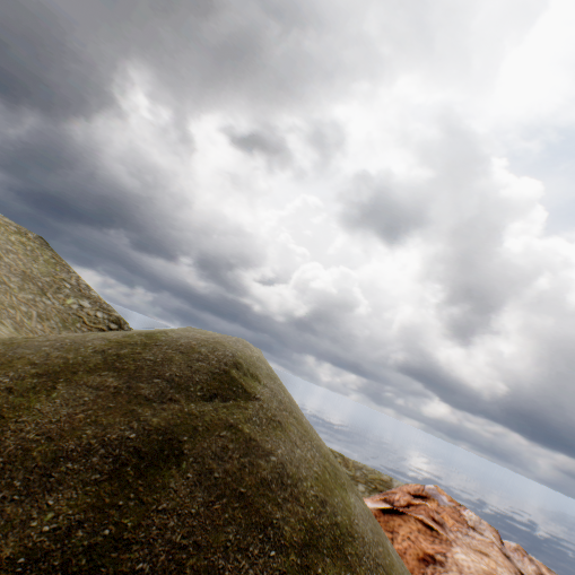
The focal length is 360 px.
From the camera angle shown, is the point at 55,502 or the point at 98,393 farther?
the point at 98,393

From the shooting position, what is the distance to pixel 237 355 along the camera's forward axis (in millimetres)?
10035

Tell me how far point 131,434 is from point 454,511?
23.8 metres

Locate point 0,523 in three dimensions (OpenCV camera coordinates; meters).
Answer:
(-3.73, 3.06, 5.05)

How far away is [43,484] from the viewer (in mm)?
5640

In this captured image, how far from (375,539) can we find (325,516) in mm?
2039

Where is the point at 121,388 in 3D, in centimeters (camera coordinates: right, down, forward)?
(-344, 207, 779)

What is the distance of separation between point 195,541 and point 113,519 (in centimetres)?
121

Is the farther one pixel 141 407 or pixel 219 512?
pixel 141 407

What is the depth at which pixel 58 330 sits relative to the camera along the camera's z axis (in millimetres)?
29329

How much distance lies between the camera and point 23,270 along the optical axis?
3152 cm

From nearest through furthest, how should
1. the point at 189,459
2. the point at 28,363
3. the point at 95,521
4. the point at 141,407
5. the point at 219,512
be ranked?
1. the point at 95,521
2. the point at 219,512
3. the point at 189,459
4. the point at 141,407
5. the point at 28,363

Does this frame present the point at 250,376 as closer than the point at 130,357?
No

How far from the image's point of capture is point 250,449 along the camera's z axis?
7.31 metres

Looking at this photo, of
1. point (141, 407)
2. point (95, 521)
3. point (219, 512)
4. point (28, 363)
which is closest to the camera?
point (95, 521)

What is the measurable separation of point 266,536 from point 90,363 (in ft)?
17.3

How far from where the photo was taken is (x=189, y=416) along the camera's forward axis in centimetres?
750

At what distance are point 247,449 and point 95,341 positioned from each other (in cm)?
498

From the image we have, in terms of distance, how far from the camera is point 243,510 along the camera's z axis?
20.2 feet

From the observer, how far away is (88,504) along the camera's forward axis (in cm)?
554

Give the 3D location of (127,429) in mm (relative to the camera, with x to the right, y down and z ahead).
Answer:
(-2876, 2548, 6794)

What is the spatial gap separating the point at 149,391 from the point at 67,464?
202 cm

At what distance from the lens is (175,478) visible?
626 centimetres
